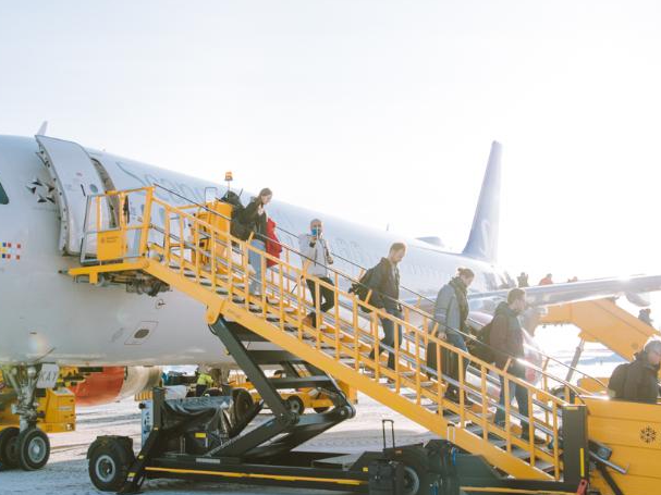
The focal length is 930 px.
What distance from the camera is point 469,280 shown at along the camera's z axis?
1135cm

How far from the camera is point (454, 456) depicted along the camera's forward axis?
8.60 meters

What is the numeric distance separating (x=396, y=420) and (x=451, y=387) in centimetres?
1334

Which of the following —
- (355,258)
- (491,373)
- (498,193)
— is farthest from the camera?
(498,193)

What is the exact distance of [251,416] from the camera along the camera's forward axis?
38.6 ft

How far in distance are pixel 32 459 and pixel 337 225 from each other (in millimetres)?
8069

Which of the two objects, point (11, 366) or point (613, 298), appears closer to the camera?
point (11, 366)

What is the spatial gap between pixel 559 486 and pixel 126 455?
481cm

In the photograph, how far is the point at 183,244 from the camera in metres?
11.2

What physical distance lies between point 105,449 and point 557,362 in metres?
5.64

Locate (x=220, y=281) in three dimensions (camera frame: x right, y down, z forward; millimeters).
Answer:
(-1336, 412, 11141)

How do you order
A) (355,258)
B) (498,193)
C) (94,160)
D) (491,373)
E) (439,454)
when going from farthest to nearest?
(498,193)
(355,258)
(94,160)
(491,373)
(439,454)

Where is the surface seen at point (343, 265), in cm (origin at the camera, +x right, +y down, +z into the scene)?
(24, 36, 1775)

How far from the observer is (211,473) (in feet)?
34.2

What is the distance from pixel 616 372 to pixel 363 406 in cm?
2456

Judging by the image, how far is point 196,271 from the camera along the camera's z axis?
11.1m

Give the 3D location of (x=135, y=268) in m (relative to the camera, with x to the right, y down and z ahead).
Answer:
(-2.38, 0.26, 11.20)

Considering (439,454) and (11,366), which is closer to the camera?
(439,454)

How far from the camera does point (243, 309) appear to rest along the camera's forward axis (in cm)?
1056

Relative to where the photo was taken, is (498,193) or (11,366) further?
(498,193)

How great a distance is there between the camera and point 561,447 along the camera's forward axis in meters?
9.33

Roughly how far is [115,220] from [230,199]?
1.58 m

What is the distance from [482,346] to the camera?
36.4ft
